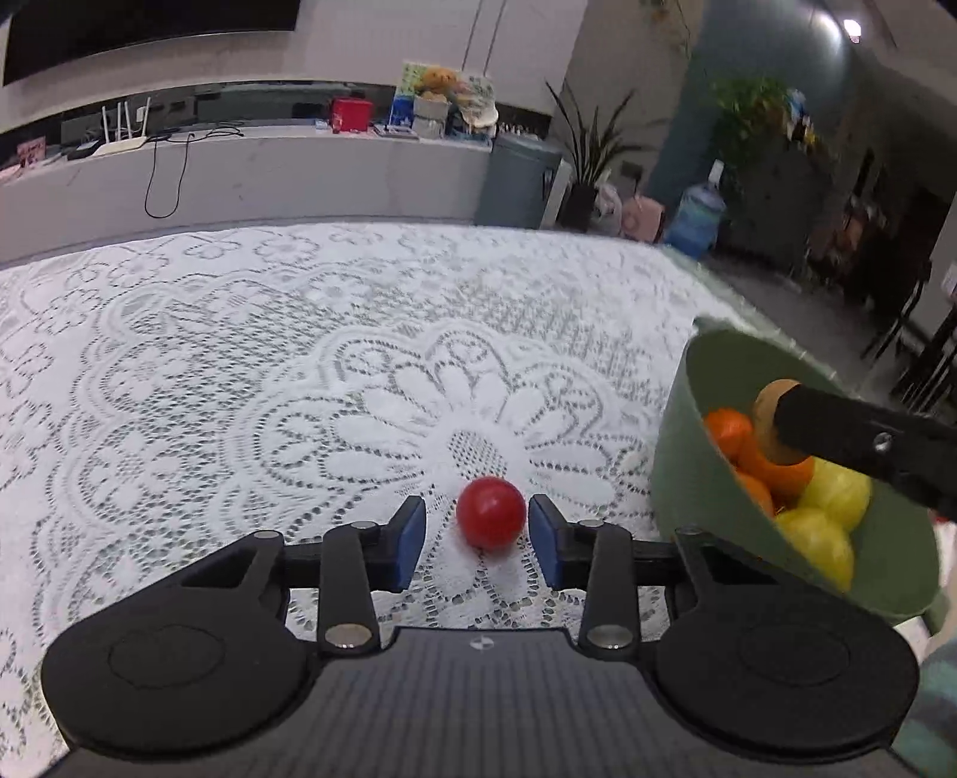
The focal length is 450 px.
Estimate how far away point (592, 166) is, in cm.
181.9
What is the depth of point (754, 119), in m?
1.852
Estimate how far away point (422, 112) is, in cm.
146.8
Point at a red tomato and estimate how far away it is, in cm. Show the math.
Pixel: (491, 513)
Opposite edges: (473, 549), (507, 481)
Apparent span = sqrt((507 - 473)^2 + (549 - 481)^2) = 76 px
Physical span ≈ 3.3 cm
Depth = focal length * physical span / apparent span = 450 * 3.3 / 76 = 19.5 cm
